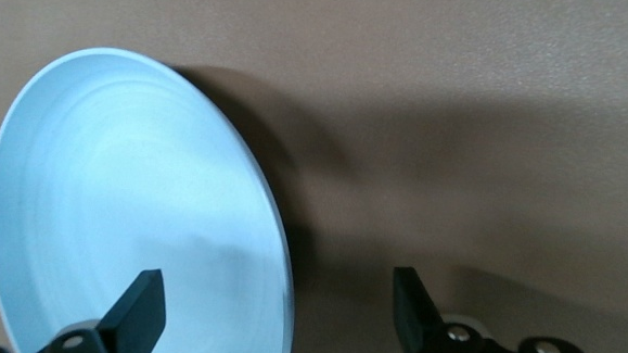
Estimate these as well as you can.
What's the depth of the light blue plate at pixel [119, 211] in this frame? Measure in inches. A rough figure will do. Answer: It's 9in away.
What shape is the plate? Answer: Round
Compute the x-y correction (end-effector frame, no approach) needed to point the gripper at the light blue plate at pixel [119, 211]. Measure in inches. A rough figure will do. Answer: 4in left and 0in up should do it.
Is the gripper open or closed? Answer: The gripper is open.
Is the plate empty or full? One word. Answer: Empty
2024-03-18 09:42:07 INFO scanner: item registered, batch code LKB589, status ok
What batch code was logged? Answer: Batch code LKB589
